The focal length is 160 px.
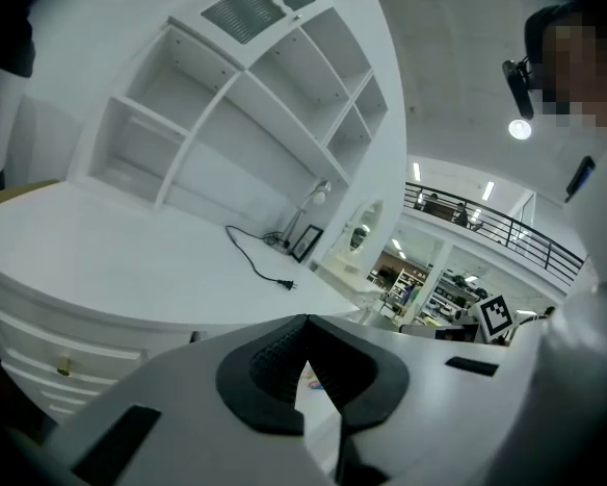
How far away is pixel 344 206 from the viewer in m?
1.276

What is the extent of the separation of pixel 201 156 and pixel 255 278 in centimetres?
55.6

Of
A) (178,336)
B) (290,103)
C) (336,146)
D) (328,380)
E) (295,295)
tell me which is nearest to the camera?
(328,380)

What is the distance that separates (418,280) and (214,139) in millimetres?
5815

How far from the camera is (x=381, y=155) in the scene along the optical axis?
4.286ft

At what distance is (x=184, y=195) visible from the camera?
549mm

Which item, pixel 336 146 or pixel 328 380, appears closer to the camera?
pixel 328 380

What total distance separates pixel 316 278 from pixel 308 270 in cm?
7.4

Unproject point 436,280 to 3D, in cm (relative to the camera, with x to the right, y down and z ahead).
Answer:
(301.9, 88.7, 291.8)

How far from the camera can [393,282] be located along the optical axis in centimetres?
480.6

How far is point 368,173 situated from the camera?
4.193ft

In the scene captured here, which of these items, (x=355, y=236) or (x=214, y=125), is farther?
(x=355, y=236)

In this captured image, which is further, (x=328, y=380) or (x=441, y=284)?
(x=441, y=284)

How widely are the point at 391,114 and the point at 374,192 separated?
2.654 feet

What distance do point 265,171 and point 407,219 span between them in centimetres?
421.4

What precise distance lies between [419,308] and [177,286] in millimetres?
4231

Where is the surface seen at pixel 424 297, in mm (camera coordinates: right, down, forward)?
(2762, 1268, 2983)

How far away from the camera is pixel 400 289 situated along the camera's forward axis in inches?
177.60

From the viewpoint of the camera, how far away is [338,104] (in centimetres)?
59.7

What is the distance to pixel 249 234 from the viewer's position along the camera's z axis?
0.797 meters

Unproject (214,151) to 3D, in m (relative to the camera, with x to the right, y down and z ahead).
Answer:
(-0.382, -0.388, 0.560)

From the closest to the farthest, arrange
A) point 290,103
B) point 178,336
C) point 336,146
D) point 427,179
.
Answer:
point 178,336 < point 290,103 < point 336,146 < point 427,179

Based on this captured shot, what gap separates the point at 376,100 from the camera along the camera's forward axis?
2.388 feet
